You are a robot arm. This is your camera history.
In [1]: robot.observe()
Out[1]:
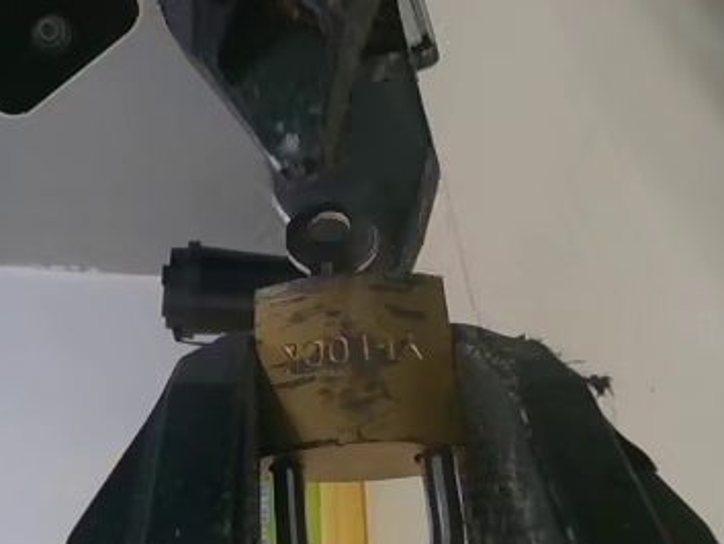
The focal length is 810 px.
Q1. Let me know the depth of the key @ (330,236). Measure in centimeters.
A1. 10.5 cm.

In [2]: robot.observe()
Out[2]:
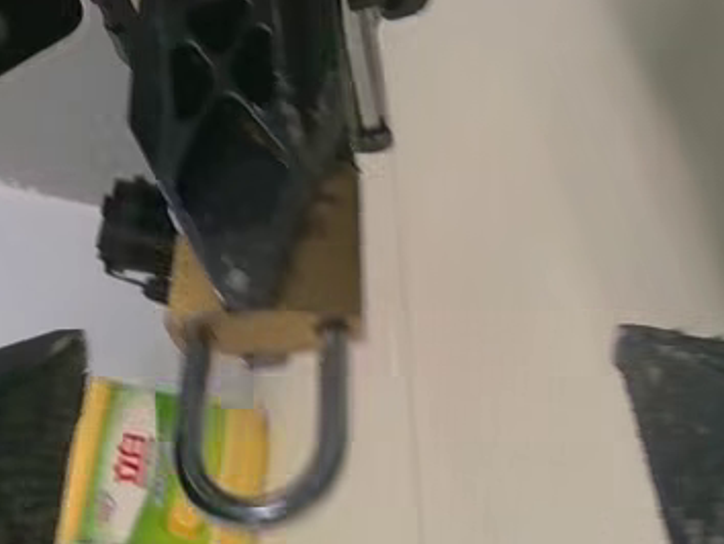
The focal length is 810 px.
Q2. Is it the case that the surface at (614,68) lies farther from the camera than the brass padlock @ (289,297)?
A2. yes

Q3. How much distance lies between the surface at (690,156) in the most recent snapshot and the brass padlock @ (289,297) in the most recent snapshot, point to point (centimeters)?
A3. Just about 18.3 cm.

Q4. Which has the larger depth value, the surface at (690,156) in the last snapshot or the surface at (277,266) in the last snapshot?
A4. The surface at (690,156) in the last snapshot, I'd say.

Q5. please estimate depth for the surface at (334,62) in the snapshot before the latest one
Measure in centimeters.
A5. Roughly 9.1 cm.

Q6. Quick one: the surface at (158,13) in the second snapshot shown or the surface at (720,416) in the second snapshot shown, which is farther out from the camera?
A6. The surface at (158,13) in the second snapshot shown sits farther back.

